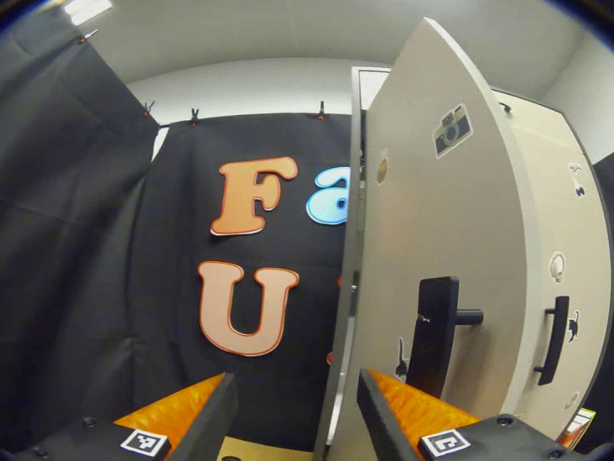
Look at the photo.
What's the spatial distance between pixel <292, 74> and pixel <200, 134>? Give it in meters.
=> 0.735 m
Pixel <174, 254> is how far from the camera? Give it in meters.
=> 0.818 m
In this image, which is closer: pixel <292, 74> or pixel <173, 222>?
=> Pixel <173, 222>
Does pixel <130, 96> lie farther from the camera than pixel <200, 134>?
=> No
Pixel <299, 255> and pixel <174, 254>: distance? Give it in meters.
=> 0.422 m
